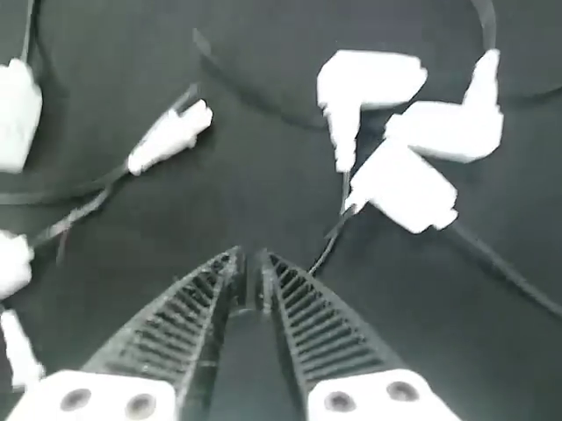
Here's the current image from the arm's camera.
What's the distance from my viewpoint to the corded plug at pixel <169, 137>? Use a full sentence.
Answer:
The image puts the corded plug at pixel <169, 137> at a depth of 22.0 cm.
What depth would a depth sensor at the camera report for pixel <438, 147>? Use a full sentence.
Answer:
Pixel <438, 147> appears at a camera distance of 23.3 cm.
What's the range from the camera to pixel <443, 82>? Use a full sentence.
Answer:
From the lens, pixel <443, 82> is about 24.4 cm away.
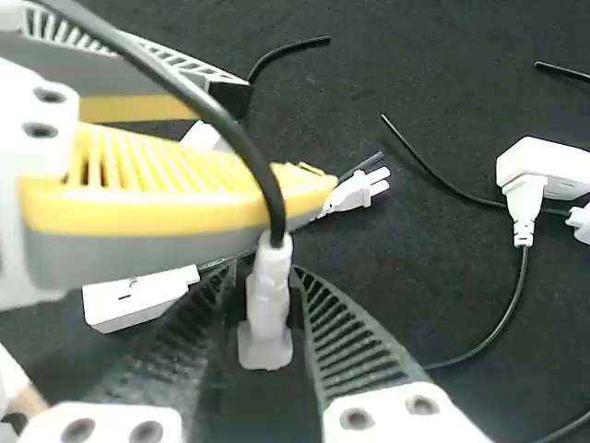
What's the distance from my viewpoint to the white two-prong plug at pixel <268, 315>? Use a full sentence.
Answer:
The image puts the white two-prong plug at pixel <268, 315> at a depth of 11.0 cm.
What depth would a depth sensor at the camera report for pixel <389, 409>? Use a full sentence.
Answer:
Pixel <389, 409> appears at a camera distance of 7.6 cm.
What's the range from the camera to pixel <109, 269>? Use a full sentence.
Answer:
From the lens, pixel <109, 269> is about 7.1 cm away.
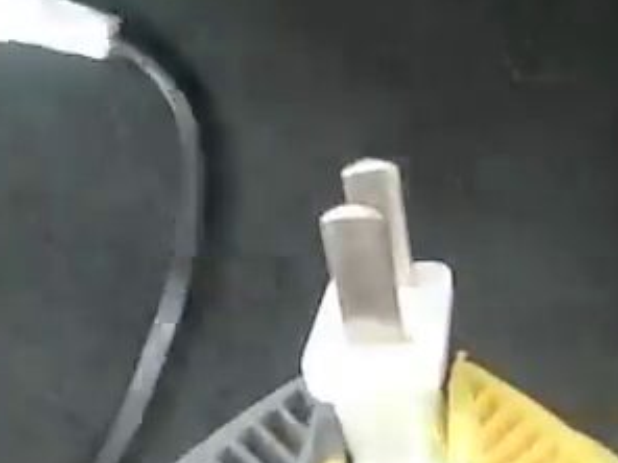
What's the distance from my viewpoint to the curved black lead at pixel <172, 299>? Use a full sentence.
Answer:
The image puts the curved black lead at pixel <172, 299> at a depth of 18.0 cm.
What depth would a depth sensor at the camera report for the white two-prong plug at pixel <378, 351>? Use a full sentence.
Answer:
The white two-prong plug at pixel <378, 351> appears at a camera distance of 11.1 cm.
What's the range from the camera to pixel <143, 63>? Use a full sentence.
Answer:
From the lens, pixel <143, 63> is about 17.1 cm away.
